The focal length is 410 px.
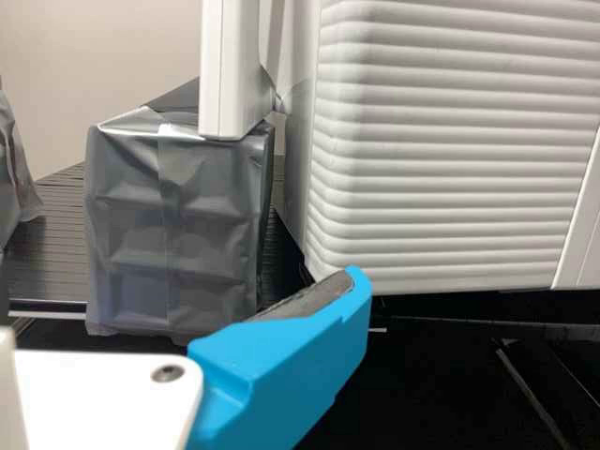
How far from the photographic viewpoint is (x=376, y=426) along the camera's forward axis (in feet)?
1.219

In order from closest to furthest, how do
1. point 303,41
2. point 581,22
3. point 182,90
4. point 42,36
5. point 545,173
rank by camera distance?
point 581,22
point 545,173
point 303,41
point 182,90
point 42,36

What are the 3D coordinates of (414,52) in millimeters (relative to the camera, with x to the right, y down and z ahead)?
(46, -69, 165)

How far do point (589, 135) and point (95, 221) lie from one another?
0.238m

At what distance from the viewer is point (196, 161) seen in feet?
0.641

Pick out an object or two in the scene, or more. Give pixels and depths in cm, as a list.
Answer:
- white ribbed machine (451, 149): 18.1 cm
- tape-wrapped block (173, 234): 21.0 cm

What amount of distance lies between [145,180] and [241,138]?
0.053 metres

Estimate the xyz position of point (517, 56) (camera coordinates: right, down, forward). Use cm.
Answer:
(9.0, -7.0, 17.0)

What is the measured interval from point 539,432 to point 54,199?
532 millimetres

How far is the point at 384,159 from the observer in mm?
179

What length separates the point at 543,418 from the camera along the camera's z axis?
0.398 m

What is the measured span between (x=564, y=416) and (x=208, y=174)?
42.0 cm

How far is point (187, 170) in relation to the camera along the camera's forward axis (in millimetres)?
197

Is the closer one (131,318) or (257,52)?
(257,52)

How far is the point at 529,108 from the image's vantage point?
0.585 ft

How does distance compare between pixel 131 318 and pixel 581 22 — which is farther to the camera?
pixel 131 318

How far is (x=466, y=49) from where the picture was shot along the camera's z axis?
167 millimetres

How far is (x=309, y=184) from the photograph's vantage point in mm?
213
